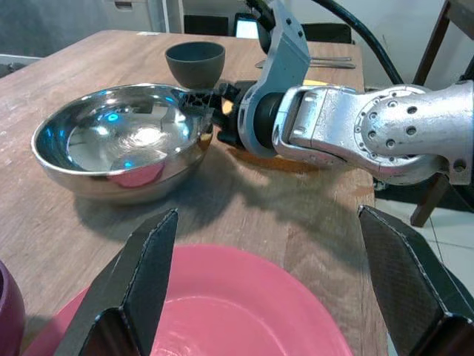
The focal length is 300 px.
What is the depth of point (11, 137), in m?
0.417
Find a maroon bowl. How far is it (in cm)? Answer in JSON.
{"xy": [12, 307], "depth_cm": 17.5}
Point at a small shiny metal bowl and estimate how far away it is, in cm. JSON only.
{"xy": [121, 144], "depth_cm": 34.5}
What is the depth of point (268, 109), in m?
0.244
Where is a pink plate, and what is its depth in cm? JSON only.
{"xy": [232, 303], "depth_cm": 22.4}
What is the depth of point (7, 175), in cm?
35.4
